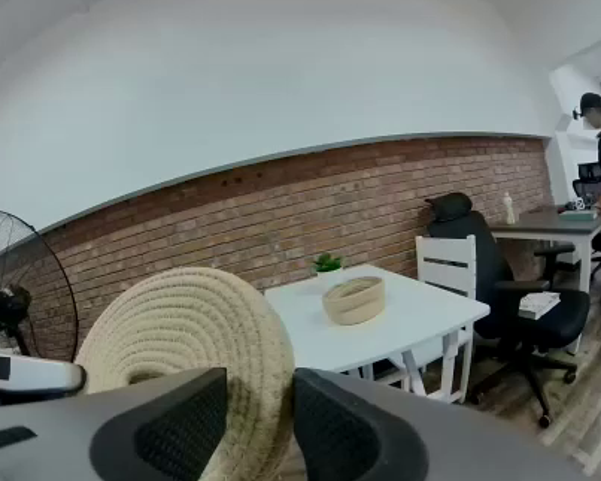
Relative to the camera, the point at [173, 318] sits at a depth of 12 centimetres.
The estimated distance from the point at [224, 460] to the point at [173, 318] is 9 centimetres.
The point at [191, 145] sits 102 centimetres from the camera.
